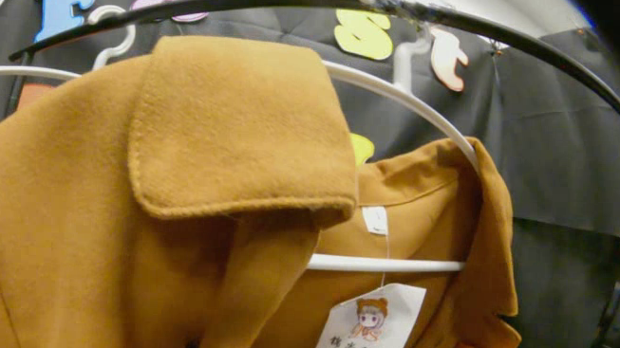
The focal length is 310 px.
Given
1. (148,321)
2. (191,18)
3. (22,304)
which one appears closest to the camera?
(22,304)

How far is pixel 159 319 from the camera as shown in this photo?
86 millimetres

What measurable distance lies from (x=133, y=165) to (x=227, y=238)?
39mm

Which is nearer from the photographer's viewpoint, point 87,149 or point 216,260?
point 87,149

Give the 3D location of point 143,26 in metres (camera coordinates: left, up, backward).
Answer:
(0.391, 0.475, -0.648)

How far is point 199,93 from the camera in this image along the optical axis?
72 millimetres

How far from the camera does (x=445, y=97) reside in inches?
30.98

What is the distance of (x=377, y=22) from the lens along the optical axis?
770 millimetres

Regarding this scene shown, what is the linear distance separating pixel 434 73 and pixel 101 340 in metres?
0.933

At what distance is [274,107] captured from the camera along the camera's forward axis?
0.077 metres

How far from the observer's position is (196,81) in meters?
0.073

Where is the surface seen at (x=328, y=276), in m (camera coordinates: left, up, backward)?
(-0.010, -0.052, -0.135)

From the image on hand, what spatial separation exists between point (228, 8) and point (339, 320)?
0.735 feet

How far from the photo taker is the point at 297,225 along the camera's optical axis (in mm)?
80

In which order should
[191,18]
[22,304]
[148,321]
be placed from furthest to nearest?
[191,18], [148,321], [22,304]

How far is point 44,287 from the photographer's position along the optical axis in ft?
0.198

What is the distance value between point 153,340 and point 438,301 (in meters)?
0.151

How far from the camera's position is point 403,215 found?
162 millimetres

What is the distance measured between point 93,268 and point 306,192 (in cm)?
6.4

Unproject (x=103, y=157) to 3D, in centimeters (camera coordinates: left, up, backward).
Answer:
(5.4, 0.7, -6.8)

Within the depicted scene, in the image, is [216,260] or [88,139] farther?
[216,260]

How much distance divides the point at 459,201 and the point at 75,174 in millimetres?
189

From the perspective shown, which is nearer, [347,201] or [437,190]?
[347,201]
